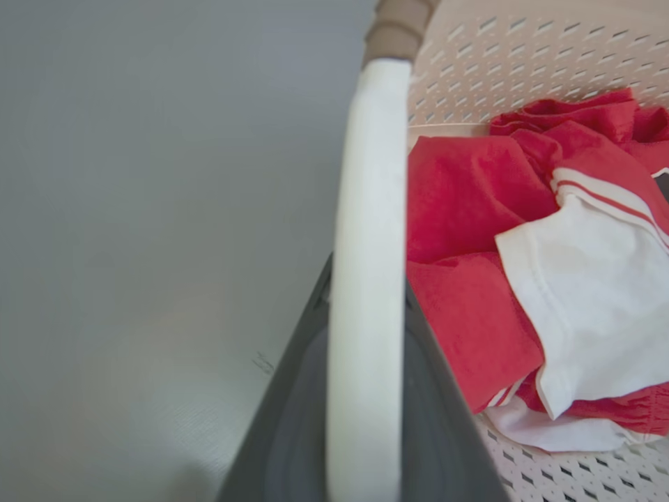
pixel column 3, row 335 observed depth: 27.0 centimeters
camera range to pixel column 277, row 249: 27.9 centimeters
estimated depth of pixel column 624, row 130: 17.5 centimeters
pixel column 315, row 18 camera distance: 27.2 centimeters
